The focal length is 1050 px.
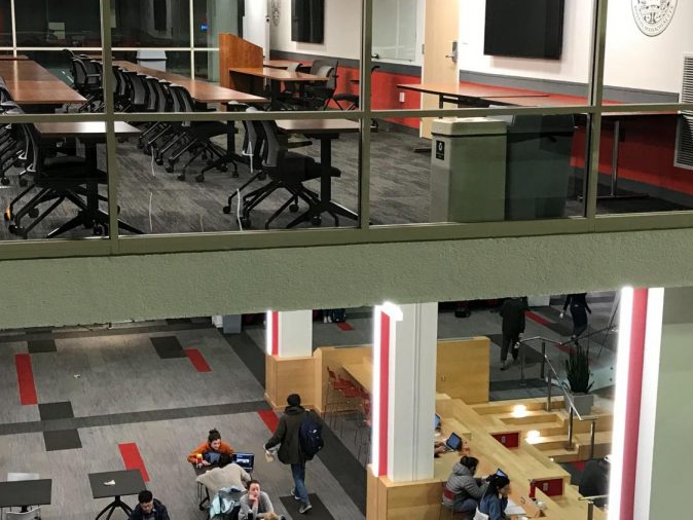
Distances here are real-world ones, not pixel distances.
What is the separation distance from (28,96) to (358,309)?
1359 centimetres

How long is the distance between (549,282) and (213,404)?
31.8ft

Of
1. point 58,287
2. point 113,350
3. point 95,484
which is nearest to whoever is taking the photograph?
point 58,287

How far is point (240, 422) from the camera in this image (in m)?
14.6

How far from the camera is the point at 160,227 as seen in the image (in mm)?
5807

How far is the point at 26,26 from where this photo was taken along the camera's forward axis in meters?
7.35

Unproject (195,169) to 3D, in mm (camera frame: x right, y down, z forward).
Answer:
(-887, -536, 6172)

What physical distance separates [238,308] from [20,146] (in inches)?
64.7

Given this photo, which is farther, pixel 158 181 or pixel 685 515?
pixel 685 515

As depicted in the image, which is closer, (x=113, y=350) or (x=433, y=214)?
(x=433, y=214)

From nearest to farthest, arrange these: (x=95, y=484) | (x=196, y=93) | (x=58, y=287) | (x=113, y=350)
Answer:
(x=58, y=287), (x=196, y=93), (x=95, y=484), (x=113, y=350)

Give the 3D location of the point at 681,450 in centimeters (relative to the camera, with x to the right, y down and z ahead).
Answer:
(230, 131, 729)

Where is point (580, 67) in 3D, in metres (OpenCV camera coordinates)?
(1.45, -1.20, 6.60)

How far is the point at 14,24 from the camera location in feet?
24.2

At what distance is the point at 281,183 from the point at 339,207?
0.37m

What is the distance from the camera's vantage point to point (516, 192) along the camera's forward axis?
20.8 ft

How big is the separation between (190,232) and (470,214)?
1676mm

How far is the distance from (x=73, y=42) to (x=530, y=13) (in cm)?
373

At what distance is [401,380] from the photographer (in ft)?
36.9

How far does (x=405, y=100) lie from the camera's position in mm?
6238

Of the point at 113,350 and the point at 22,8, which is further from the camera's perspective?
the point at 113,350

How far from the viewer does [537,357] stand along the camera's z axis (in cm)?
1766

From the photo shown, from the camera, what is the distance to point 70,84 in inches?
296
